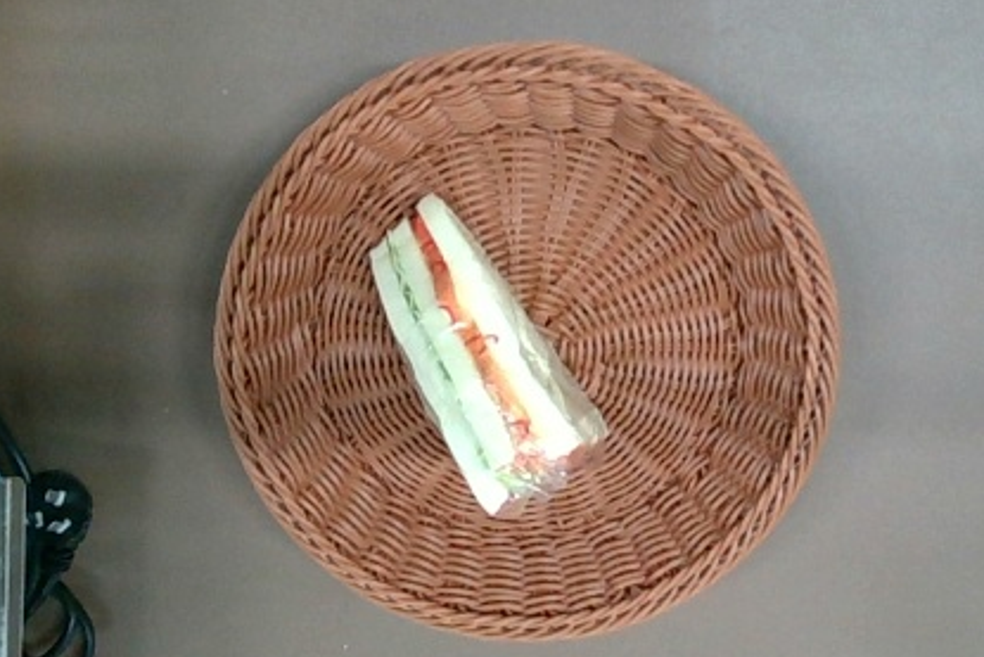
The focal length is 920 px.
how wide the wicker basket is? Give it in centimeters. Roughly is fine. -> 29 cm
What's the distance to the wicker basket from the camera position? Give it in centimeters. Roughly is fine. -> 43 cm
